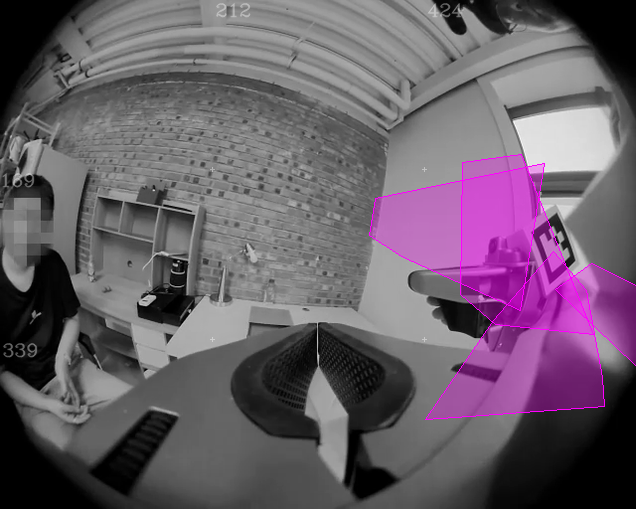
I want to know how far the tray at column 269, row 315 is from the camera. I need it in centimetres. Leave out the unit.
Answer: 80.3
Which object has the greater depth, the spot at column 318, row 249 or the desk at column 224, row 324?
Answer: spot at column 318, row 249
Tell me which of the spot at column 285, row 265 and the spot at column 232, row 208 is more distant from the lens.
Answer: spot at column 285, row 265
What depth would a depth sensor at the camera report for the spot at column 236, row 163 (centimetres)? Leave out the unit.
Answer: 87.5
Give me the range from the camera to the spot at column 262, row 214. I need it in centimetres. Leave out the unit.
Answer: 99.0
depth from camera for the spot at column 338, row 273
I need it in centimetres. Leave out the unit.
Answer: 126.5
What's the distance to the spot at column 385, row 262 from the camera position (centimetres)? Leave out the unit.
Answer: 123.3
